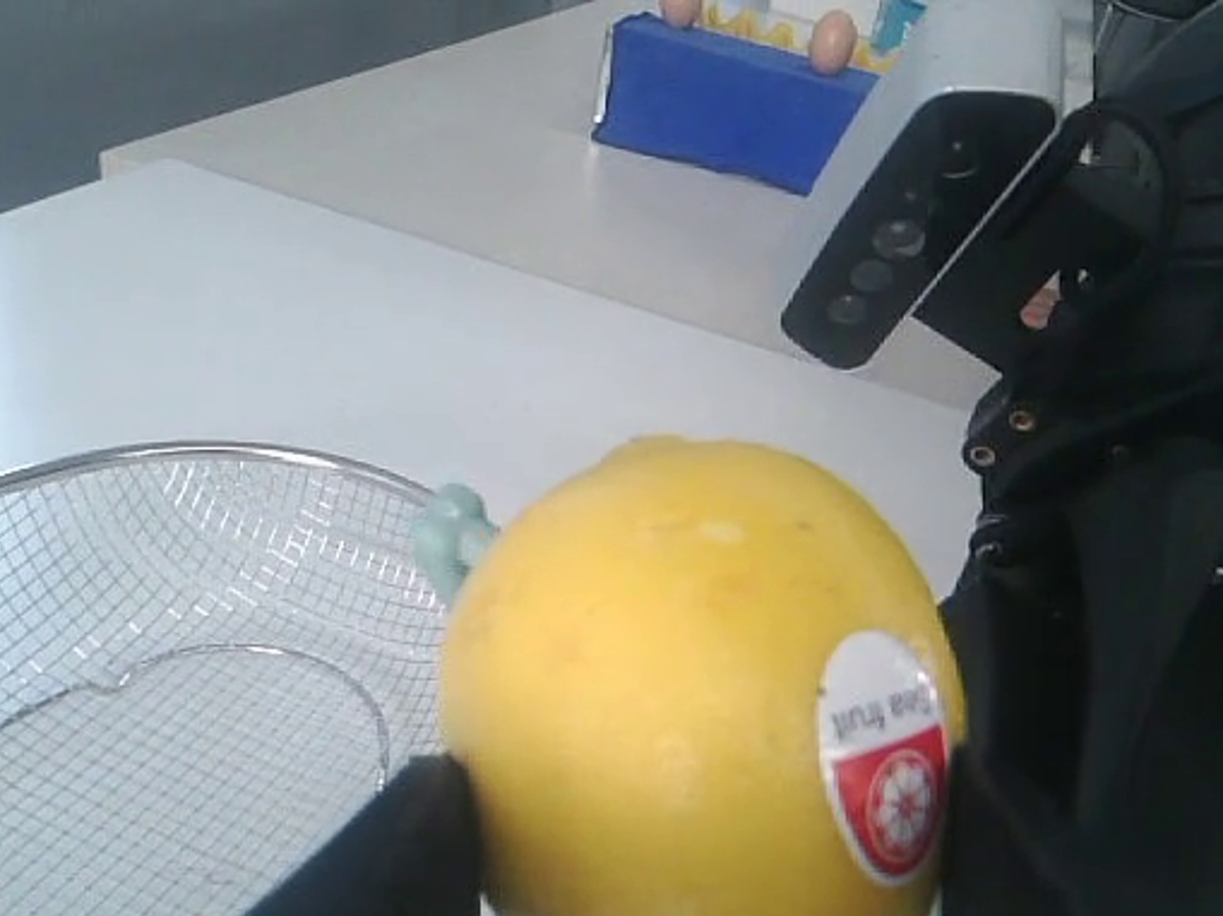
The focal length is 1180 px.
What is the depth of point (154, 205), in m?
0.760
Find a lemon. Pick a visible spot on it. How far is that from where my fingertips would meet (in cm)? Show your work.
Where the fingertips would meet: pixel (709, 838), depth ≈ 12.0 cm
Lemon: pixel (685, 746), depth ≈ 10.0 cm
Forward = object depth − fingertip depth = 10.0 − 12.0 = -2.0 cm
Right of the fingertips ≈ -0.2 cm
Down from the fingertips ≈ -1.3 cm
Straight-line distance = √(forward² + right² + down²) = √((-2.0)² + (-0.2)² + (-1.3)²) = 2.4 cm
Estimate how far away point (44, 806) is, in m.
0.355
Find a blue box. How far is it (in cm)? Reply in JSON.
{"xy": [731, 99], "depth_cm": 106.1}
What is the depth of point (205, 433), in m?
0.545
